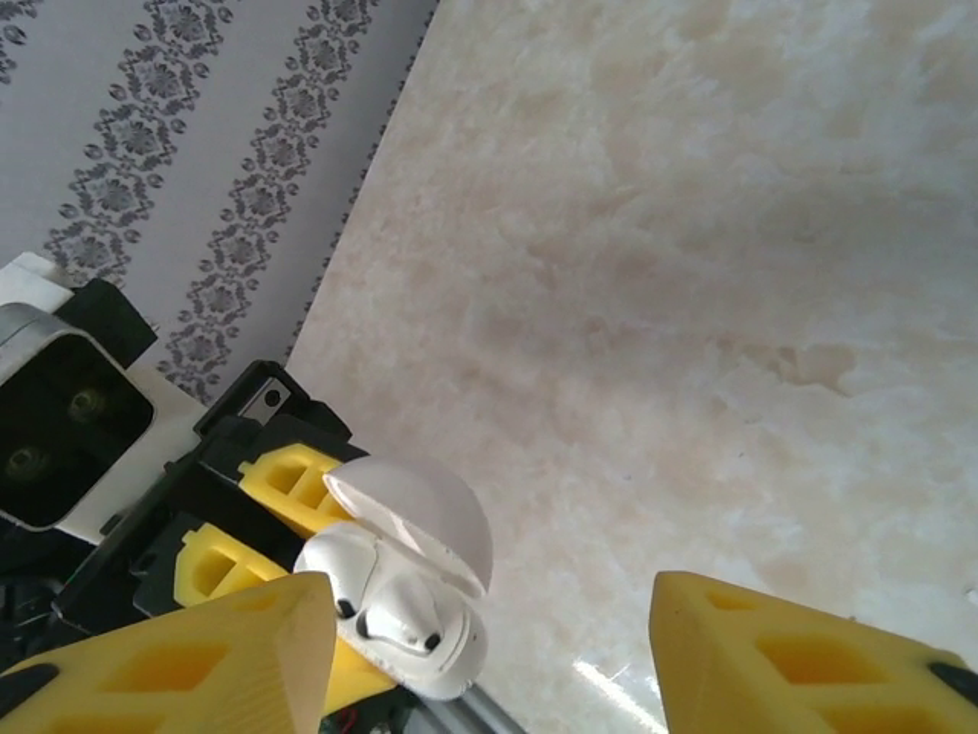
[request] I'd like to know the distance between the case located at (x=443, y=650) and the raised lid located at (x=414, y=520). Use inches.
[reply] Approximately 1.0 inches.
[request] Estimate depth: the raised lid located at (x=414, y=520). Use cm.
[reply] 12.0 centimeters.
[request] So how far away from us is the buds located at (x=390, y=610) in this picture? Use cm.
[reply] Somewhere near 12.1 centimeters.
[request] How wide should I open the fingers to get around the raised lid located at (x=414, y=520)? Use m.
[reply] The raised lid located at (x=414, y=520): about 0.018 meters.
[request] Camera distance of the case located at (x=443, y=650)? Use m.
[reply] The camera is 0.120 meters from the case located at (x=443, y=650).
